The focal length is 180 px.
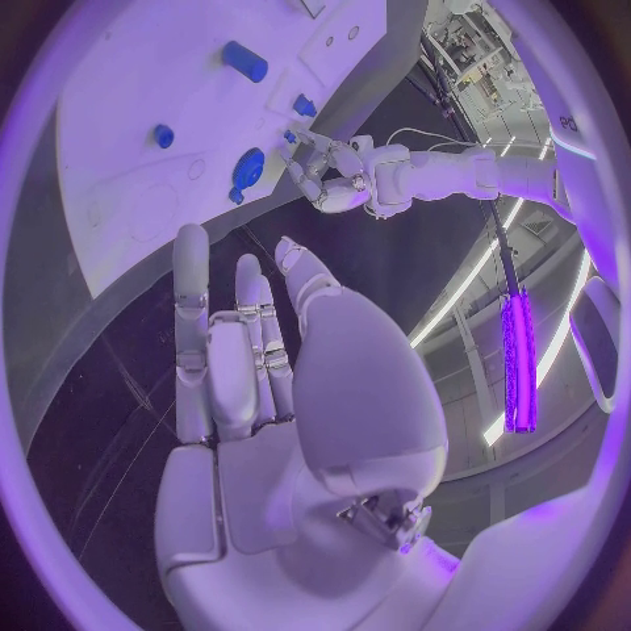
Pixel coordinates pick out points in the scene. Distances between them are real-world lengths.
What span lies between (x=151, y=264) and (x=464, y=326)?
9.486 feet

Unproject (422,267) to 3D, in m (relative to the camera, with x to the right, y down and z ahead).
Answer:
(0.687, -0.229, 0.933)

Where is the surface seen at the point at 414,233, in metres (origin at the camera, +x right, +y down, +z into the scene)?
(0.592, -0.366, 0.853)

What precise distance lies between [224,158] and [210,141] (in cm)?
4.0

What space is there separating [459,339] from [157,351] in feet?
10.584

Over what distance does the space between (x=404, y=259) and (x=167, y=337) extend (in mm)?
1222

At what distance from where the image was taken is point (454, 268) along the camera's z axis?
0.897 metres

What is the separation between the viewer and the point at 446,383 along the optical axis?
82.60 inches

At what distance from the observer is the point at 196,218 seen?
219 mm

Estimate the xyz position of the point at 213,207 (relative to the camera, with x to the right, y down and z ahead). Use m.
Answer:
(-0.152, -0.137, 0.238)

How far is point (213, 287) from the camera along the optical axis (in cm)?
74.3

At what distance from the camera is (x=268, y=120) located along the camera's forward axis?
18.7cm

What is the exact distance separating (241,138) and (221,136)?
0.124ft

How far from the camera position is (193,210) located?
20.2 cm

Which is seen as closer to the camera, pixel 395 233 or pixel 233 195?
pixel 233 195

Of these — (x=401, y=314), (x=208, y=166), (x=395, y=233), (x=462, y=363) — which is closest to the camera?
(x=208, y=166)

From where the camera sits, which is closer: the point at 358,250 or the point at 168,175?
the point at 168,175

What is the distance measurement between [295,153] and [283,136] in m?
0.101

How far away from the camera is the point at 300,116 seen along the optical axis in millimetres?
232

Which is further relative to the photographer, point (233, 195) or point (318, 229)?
point (318, 229)

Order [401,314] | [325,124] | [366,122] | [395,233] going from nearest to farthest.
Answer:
[325,124] → [366,122] → [395,233] → [401,314]

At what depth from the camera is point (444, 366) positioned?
7.138 feet

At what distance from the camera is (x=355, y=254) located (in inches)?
36.46
